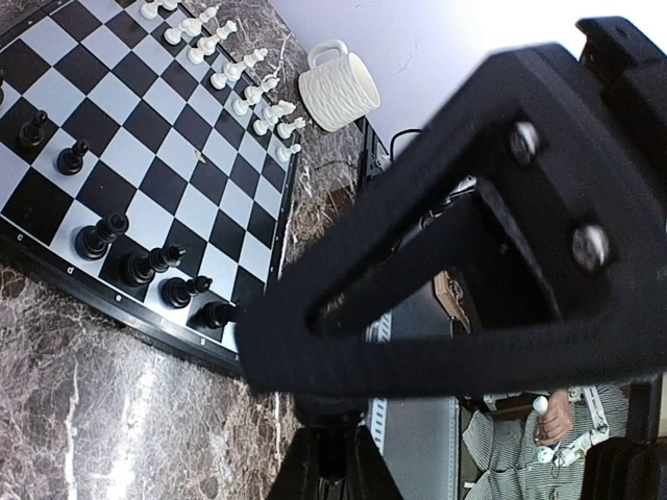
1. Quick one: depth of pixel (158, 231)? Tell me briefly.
About 20.5 cm.
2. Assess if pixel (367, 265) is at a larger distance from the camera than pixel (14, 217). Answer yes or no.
No
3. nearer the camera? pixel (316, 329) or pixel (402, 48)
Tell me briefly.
Looks like pixel (316, 329).
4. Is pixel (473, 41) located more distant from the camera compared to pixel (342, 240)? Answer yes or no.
Yes
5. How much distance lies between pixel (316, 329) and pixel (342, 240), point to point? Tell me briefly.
Somewhere around 1.7 cm.
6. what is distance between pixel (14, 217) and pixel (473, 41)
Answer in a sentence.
It's about 70.2 cm.
